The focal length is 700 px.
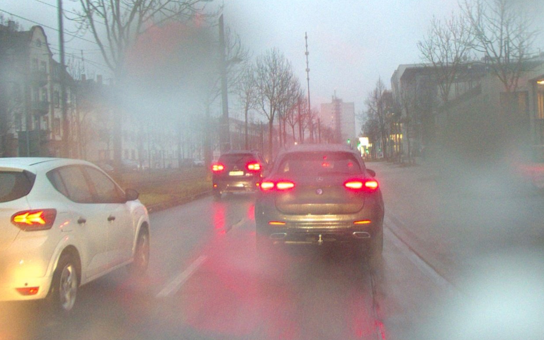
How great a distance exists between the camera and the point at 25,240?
6.11m

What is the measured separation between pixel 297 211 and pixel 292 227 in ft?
0.69

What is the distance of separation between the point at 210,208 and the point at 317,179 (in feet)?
4.74

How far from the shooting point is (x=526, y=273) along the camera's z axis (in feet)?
26.7

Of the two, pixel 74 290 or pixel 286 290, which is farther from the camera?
pixel 286 290

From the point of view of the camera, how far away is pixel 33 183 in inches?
255

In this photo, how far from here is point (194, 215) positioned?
922cm

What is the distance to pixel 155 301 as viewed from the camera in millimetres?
7779

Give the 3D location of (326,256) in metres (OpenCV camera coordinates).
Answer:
(0.73, 1.09, 9.30)

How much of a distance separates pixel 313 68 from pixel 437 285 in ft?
10.2

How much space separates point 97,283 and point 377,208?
366 cm

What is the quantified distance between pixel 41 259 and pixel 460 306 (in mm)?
3962

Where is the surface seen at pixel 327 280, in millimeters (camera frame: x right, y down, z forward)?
(724, 1371, 9217)

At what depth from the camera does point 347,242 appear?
9.23m

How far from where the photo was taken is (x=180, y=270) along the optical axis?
376 inches

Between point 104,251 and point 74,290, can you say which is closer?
point 74,290

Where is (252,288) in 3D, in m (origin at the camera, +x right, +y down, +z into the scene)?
(-0.25, 1.45, 9.18)

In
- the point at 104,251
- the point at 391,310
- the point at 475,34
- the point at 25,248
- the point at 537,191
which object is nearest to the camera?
the point at 25,248

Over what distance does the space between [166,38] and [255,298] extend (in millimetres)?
14902

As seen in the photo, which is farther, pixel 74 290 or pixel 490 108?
pixel 490 108

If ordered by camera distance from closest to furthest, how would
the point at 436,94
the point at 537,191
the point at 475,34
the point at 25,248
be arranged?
the point at 25,248 → the point at 537,191 → the point at 475,34 → the point at 436,94

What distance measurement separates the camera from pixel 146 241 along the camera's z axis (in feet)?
29.7

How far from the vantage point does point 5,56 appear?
3630 centimetres
